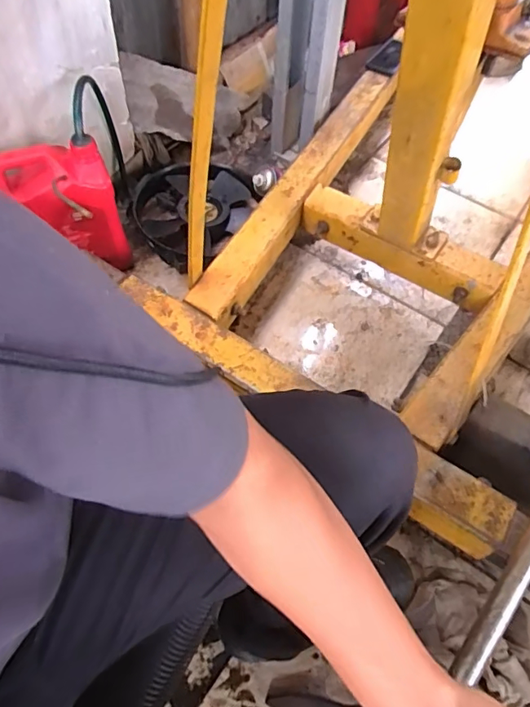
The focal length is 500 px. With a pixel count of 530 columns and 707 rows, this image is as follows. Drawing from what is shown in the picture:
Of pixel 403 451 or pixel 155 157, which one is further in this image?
pixel 155 157

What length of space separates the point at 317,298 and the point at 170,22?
0.703 metres

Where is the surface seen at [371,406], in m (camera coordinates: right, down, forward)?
(0.091, 0.046, 0.426)

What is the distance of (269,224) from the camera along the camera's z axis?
929 mm

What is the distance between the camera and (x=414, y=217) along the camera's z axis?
827 mm

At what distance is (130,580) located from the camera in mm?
373

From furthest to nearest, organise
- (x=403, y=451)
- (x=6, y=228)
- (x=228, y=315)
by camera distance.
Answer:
(x=228, y=315), (x=403, y=451), (x=6, y=228)

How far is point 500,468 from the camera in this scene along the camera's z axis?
0.723m

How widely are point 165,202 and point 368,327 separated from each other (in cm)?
55.1

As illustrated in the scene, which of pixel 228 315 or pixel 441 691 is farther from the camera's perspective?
pixel 228 315

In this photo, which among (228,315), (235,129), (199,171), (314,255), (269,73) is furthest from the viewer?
(269,73)

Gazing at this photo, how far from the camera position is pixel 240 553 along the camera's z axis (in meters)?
0.323

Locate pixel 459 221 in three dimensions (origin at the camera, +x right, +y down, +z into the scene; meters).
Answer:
(0.471, -0.319, 1.209)

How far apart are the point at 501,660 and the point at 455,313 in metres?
0.645

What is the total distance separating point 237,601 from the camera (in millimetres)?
635

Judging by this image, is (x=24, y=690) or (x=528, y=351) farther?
(x=528, y=351)

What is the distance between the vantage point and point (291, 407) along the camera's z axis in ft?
1.399

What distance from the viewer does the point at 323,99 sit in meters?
1.096

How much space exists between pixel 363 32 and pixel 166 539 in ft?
5.126

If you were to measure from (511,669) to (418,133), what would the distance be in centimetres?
68.8

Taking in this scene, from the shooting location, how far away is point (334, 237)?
100.3 centimetres

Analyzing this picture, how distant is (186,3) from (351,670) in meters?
1.244

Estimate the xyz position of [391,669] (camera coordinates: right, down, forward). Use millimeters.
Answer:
(79, 197, 311)
